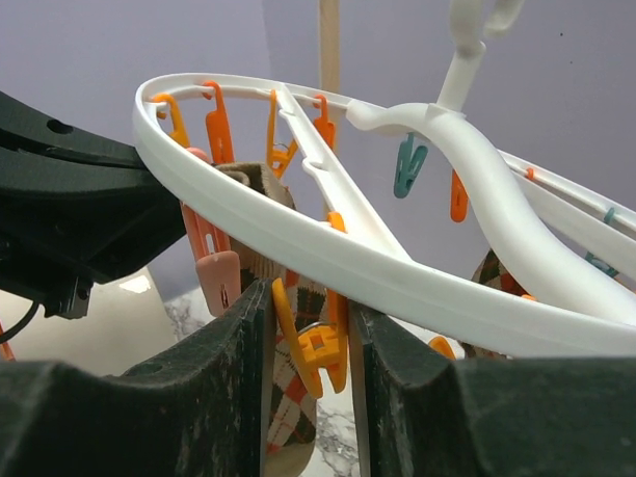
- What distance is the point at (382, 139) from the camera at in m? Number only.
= 0.714
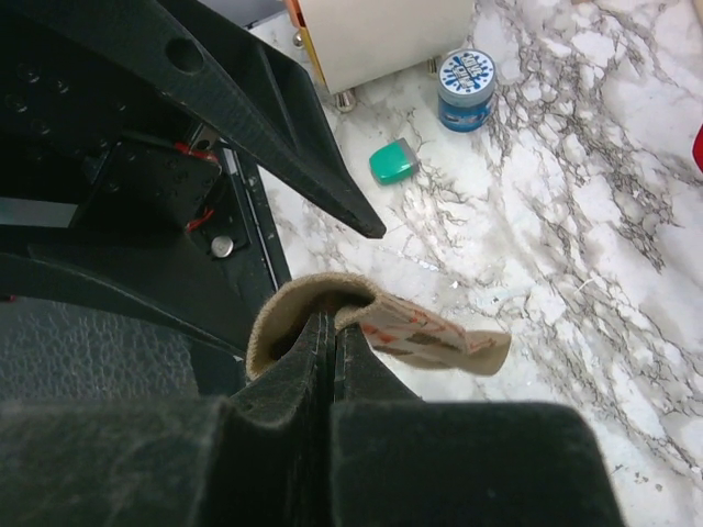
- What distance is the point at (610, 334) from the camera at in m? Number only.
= 0.438
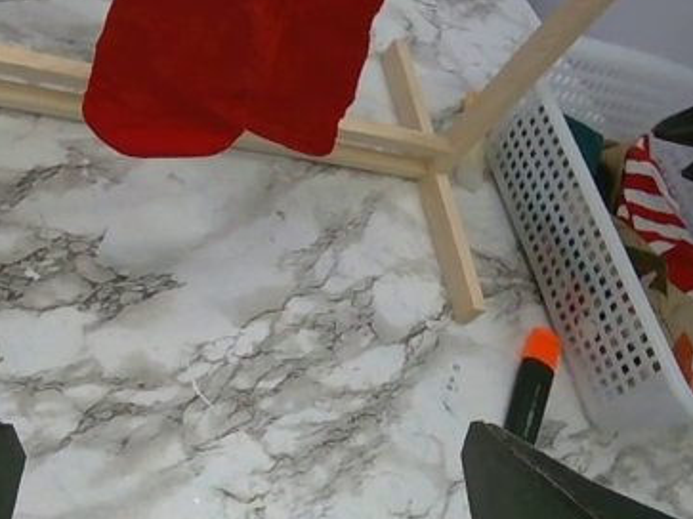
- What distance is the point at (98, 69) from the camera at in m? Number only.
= 0.313
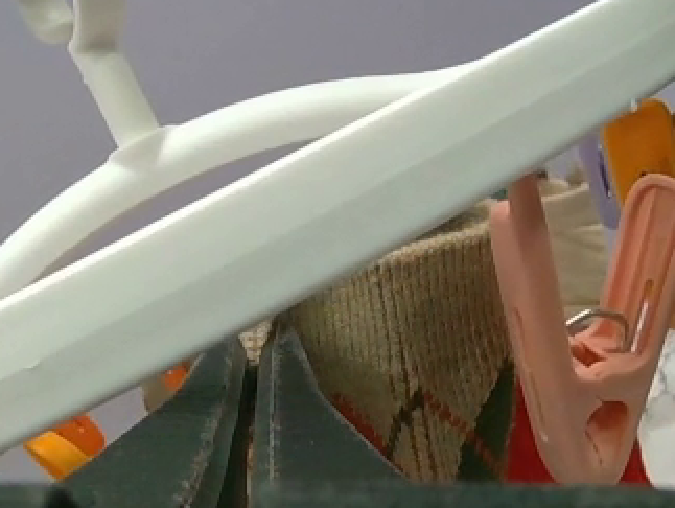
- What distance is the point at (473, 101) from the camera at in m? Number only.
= 0.111
